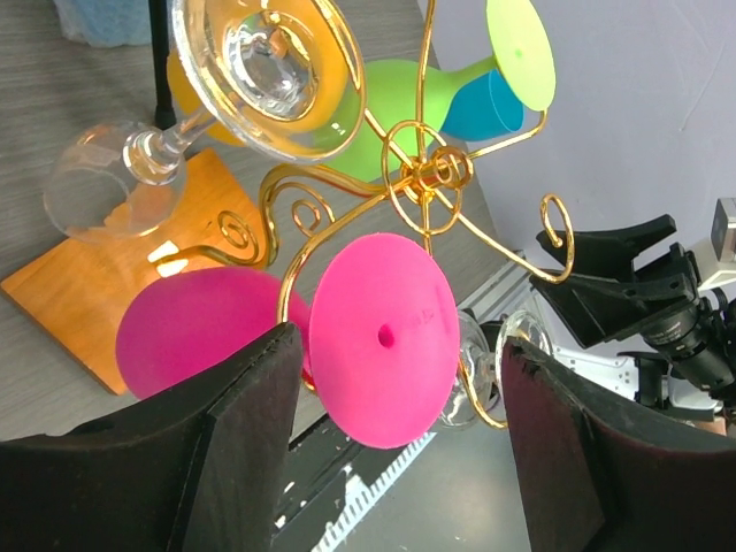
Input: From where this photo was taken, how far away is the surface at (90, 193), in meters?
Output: Maybe 0.260 meters.
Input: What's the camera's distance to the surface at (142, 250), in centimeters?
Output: Looks like 44.4 centimeters.
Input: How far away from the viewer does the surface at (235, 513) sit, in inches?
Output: Its depth is about 3.9 inches.
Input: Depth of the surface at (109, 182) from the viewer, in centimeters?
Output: Roughly 24.5 centimeters.
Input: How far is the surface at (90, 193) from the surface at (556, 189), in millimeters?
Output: roughly 706 millimeters
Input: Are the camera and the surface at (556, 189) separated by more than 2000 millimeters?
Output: no
